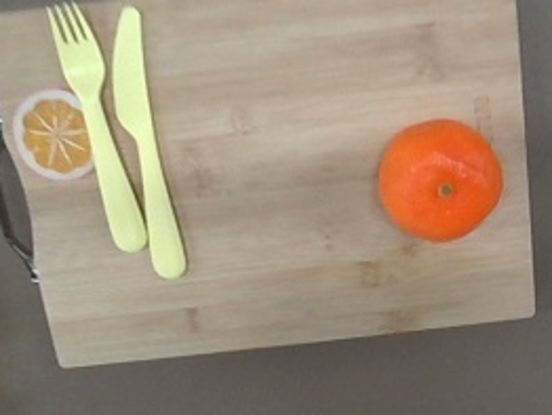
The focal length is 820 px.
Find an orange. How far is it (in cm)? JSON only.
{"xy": [437, 169], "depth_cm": 47.1}
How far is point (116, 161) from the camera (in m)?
0.514
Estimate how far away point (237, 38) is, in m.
0.503
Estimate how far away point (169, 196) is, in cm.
52.6
